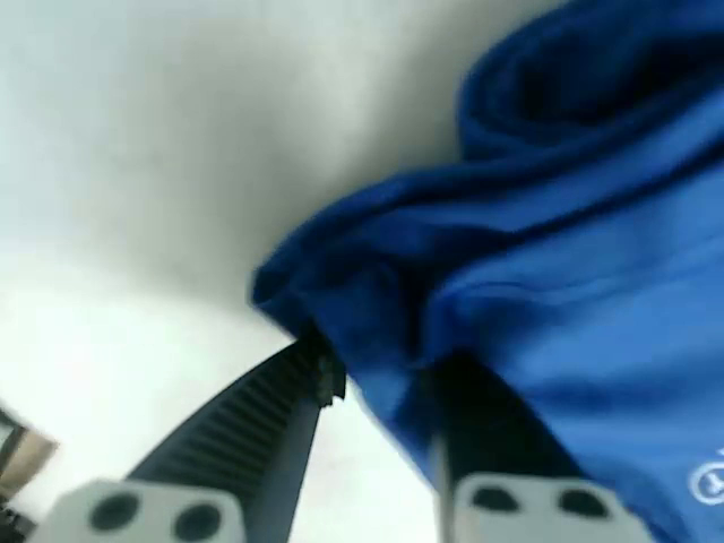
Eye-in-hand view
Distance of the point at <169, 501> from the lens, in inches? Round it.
3 inches

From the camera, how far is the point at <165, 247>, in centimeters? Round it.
12 centimeters

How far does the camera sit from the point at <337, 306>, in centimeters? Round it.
12 centimeters

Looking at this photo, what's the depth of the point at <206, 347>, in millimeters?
133 millimeters

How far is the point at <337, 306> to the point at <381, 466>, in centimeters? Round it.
7 centimeters

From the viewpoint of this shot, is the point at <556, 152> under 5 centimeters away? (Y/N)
N

